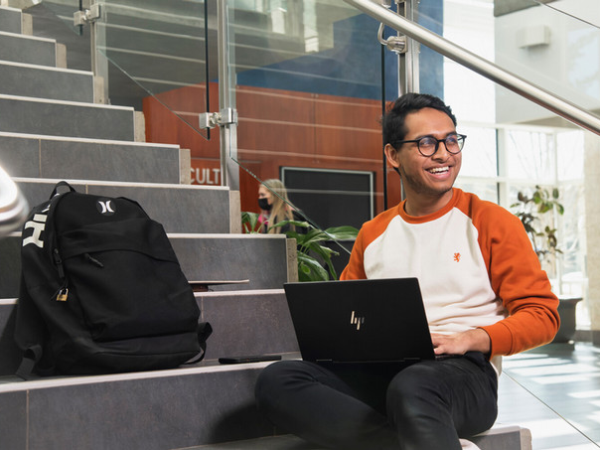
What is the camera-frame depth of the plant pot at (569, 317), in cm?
243.9
